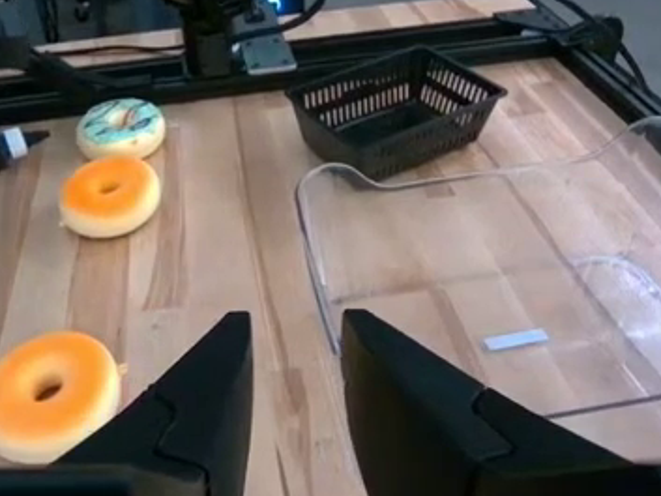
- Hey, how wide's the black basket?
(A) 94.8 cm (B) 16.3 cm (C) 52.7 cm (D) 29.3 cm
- (B) 16.3 cm
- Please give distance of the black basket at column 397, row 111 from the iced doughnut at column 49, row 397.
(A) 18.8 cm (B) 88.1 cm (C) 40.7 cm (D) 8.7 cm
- (C) 40.7 cm
